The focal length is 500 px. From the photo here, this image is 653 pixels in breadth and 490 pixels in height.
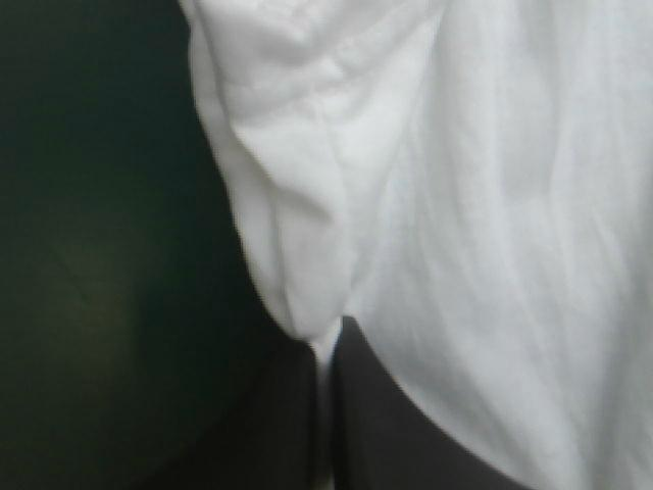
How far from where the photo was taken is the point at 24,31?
11.1 cm

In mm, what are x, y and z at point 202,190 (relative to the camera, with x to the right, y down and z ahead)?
(-27, -7, 116)

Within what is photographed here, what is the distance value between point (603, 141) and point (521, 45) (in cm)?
3.2

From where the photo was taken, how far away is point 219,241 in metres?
0.12

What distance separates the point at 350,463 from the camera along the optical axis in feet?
0.21

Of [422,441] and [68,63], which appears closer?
[422,441]

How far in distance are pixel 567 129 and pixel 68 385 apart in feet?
0.44

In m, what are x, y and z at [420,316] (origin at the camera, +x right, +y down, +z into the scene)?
(0.024, 0.024, 0.123)

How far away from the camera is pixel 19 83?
0.11 m

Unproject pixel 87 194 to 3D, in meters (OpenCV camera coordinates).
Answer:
(-0.053, -0.006, 0.116)

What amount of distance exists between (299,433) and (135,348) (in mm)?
64

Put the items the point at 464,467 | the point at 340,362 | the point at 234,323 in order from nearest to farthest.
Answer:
the point at 464,467, the point at 340,362, the point at 234,323

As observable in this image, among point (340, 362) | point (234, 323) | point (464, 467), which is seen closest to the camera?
point (464, 467)

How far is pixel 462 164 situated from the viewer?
11.9cm

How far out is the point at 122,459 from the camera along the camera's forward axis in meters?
0.12

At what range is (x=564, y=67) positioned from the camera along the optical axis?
0.12 meters

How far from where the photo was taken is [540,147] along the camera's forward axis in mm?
123

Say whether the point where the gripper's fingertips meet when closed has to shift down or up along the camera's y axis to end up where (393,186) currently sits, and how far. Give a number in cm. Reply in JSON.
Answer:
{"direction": "up", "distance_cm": 4.0}

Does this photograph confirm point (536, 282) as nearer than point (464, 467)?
No

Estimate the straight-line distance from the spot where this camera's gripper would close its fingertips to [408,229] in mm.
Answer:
35

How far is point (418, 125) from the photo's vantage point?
120 millimetres

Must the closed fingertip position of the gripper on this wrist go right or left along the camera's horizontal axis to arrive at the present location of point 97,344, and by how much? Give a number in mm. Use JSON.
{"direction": "left", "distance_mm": 55}

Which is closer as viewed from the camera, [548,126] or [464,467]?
[464,467]

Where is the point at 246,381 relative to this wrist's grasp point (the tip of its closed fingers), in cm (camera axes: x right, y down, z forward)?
(-2.0, 0.8, 0.3)

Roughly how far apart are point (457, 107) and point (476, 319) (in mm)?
51

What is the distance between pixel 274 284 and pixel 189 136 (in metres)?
0.04

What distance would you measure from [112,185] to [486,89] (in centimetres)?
8.9
